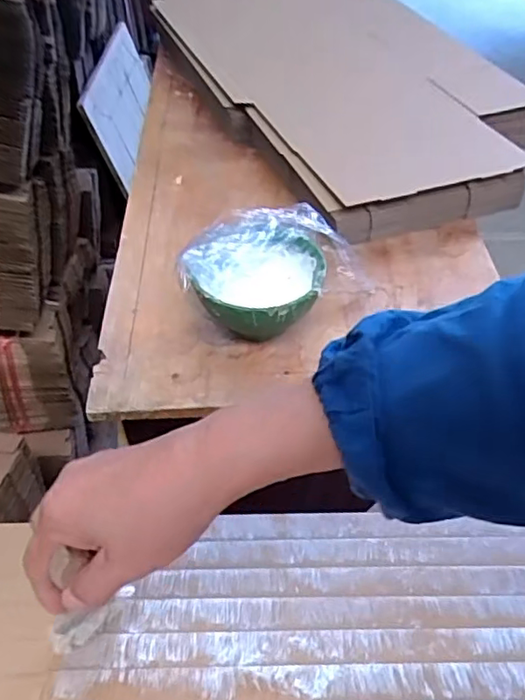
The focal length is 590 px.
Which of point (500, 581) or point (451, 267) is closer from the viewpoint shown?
point (500, 581)

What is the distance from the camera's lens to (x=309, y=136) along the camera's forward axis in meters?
1.63

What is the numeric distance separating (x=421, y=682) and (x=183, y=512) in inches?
9.04

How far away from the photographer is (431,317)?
298mm

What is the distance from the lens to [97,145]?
1.50 meters

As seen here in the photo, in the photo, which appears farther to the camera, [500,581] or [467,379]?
[500,581]

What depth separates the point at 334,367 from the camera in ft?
0.90

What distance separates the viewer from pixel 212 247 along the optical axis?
1.957 feet

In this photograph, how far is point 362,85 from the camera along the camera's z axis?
1.38m

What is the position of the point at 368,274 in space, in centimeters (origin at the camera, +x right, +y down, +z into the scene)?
(12.5, -8.7, 68.7)

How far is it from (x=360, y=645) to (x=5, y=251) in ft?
2.66

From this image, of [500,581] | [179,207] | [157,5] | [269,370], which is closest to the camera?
[500,581]

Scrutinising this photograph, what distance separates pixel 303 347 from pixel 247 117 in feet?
1.37

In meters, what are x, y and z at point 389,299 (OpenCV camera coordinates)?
(0.146, -0.057, 0.666)

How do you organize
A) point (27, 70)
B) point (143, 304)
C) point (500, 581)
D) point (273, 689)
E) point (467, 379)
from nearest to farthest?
point (467, 379) < point (273, 689) < point (500, 581) < point (143, 304) < point (27, 70)

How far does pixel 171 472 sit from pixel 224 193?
2.031ft

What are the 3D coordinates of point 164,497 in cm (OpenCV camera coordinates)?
(-4.7, 7.2, 28.3)

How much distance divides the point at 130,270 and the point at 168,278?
44mm

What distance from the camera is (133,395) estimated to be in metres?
0.57

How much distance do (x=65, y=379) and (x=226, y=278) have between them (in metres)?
0.65

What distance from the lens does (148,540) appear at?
0.29 meters

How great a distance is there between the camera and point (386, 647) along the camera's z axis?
39.5cm

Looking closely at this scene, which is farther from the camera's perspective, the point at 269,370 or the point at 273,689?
the point at 269,370
